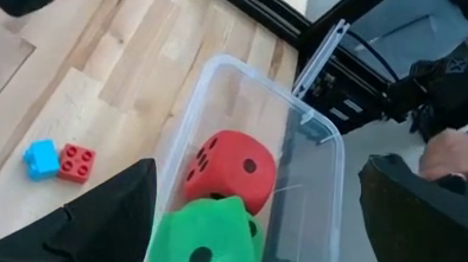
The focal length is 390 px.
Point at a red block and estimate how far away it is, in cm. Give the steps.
Location: (233, 166)
Edges: (192, 162), (274, 178)
Size in the image = √((274 − 192)² + (178 − 162)²) = 84 px
Actual size ≈ 10.0 cm
Distance = focal length × actual size / size in the image = 390 × 10.0 / 84 = 46.4 cm
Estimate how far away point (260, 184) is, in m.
0.43
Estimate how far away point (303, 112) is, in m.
0.46
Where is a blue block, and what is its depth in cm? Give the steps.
Location: (40, 155)
Edges: (36, 141), (46, 178)
Size in the image = √((46 − 36)² + (178 − 141)²) = 38 px
Actual size ≈ 3.7 cm
Distance = focal length × actual size / size in the image = 390 × 3.7 / 38 = 38.0 cm
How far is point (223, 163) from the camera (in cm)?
43.0
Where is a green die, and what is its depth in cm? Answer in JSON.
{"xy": [203, 250], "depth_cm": 29.2}
